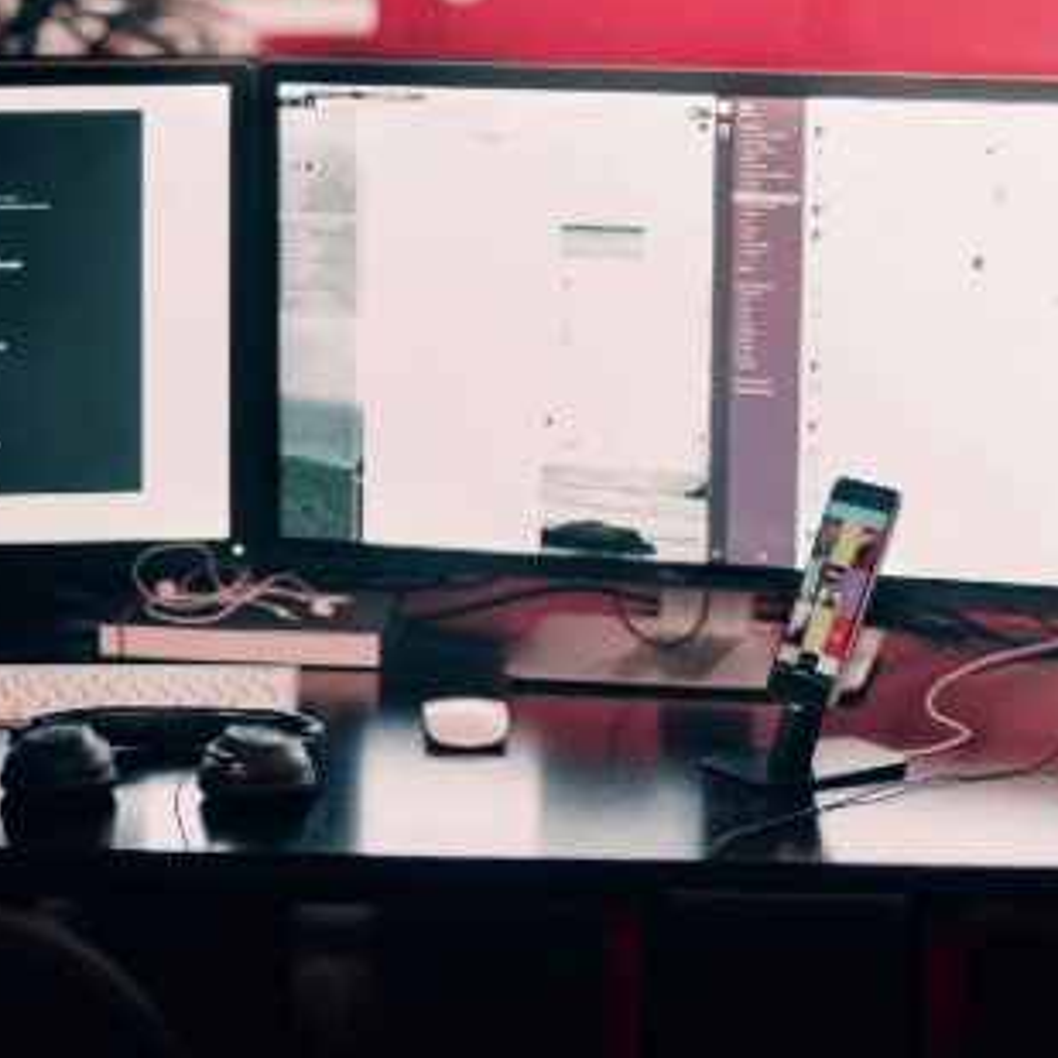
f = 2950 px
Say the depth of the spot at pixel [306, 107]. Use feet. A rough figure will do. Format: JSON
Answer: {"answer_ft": 7}
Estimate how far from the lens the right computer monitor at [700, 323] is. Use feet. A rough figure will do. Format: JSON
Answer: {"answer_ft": 7}
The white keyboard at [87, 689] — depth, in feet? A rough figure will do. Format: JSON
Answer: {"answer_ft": 7}
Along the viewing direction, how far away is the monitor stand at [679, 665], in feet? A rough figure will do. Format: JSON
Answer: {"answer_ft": 7}
